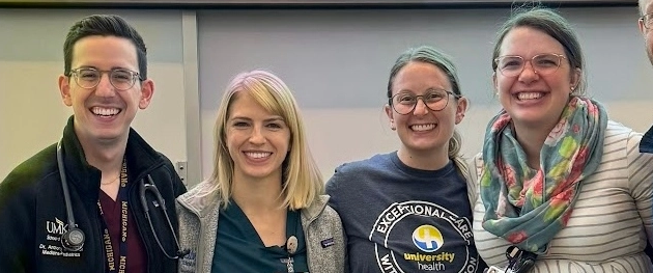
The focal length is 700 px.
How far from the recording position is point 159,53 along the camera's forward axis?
253cm

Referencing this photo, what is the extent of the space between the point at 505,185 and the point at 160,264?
2.83ft

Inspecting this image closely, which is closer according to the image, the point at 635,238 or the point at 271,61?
the point at 635,238

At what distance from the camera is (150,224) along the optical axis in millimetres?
1739

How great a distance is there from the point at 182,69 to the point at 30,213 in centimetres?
99

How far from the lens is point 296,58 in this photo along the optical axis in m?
2.53

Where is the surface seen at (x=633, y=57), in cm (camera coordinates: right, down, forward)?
(112, -29, 244)

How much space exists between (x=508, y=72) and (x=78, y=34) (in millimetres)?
1074

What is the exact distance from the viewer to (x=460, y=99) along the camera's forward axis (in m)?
1.95

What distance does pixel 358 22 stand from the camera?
2515 millimetres

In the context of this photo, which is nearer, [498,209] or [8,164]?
[498,209]

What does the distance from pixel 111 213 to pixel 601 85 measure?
5.66ft

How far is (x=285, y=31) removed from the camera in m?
2.53

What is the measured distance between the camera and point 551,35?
5.67ft

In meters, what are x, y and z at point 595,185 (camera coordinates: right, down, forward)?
(0.64, 0.12, 1.61)

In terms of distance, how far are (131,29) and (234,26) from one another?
689mm

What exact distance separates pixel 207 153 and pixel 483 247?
1.21m

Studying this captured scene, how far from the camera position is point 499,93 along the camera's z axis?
177 cm

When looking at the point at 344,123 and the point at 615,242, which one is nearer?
the point at 615,242

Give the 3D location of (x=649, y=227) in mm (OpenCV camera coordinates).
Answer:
(782, 220, 1611)

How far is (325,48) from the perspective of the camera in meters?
2.52
